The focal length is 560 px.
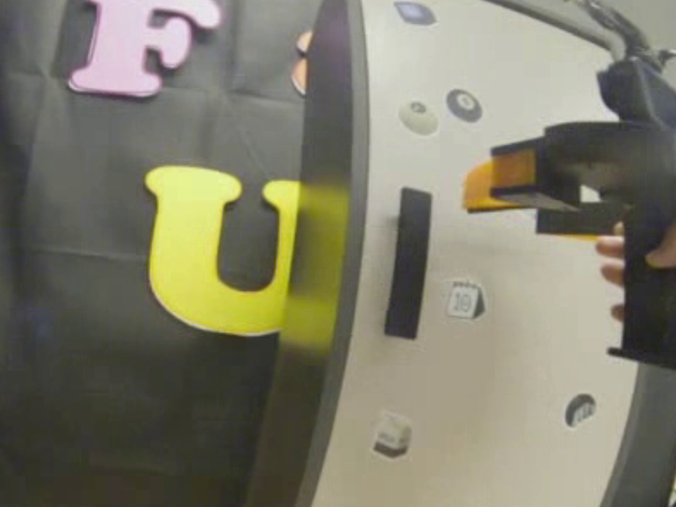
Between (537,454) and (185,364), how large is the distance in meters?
0.614

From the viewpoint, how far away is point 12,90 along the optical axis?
0.927 meters

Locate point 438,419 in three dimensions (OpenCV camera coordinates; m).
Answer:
(0.114, 0.180, 0.545)

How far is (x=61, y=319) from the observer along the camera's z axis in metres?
0.860

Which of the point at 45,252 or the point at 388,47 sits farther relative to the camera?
the point at 45,252

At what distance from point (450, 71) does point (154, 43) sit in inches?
28.01

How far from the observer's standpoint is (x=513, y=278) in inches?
22.91

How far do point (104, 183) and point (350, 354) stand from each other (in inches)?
25.49

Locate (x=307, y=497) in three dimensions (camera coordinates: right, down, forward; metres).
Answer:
(-0.014, 0.269, 0.505)

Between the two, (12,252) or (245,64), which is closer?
(12,252)

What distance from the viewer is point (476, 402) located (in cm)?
55.7

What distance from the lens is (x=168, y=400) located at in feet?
2.932

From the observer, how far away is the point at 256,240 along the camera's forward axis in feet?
3.248

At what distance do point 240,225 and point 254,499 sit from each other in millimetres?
532

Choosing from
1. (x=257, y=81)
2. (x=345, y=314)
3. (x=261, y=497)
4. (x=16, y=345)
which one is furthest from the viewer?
(x=257, y=81)

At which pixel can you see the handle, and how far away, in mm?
(404, 264), 545 mm

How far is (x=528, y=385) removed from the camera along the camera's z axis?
0.576 metres

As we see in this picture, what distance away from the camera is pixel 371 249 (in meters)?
0.545
